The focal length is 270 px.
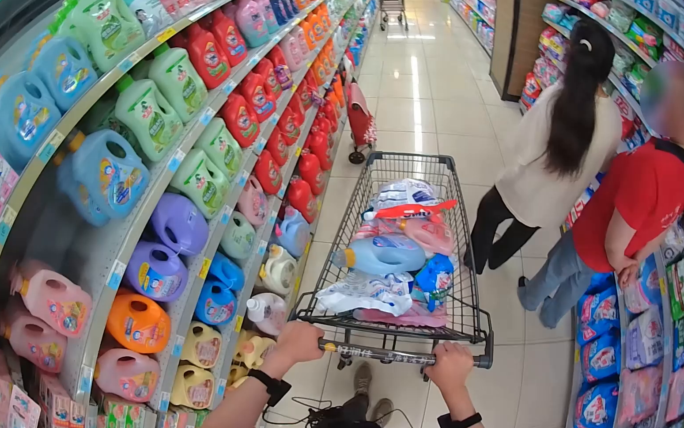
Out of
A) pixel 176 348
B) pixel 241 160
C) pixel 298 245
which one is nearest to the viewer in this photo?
pixel 176 348

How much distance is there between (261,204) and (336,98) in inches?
54.92

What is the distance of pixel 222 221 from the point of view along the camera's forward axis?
98.9 cm

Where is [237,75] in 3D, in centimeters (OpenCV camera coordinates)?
(-43.7, -59.0, 98.3)

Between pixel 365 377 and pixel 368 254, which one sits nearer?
pixel 368 254

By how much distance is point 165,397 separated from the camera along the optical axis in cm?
61.1

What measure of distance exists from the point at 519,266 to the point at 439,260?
1.045 meters

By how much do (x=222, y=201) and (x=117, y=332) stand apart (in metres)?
0.633

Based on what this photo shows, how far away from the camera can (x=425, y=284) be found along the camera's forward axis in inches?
35.47

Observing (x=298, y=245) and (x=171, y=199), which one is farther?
(x=298, y=245)

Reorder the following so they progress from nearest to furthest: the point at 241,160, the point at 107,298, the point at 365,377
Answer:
the point at 107,298
the point at 241,160
the point at 365,377

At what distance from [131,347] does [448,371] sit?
33.02 inches

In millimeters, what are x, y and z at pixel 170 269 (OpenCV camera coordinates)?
(-563, 181, 751)

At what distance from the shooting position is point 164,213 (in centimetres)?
73.7

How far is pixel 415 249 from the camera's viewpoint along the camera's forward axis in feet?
2.942

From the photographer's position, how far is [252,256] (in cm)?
124.8

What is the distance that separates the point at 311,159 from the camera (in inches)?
68.16

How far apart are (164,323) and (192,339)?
18.9cm

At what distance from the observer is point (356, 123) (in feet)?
6.067

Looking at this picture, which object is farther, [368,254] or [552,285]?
[552,285]

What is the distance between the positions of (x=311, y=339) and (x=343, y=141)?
2.088m

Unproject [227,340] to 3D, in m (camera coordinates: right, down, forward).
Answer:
(-0.507, 0.565, 1.037)

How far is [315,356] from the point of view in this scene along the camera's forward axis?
0.543 m
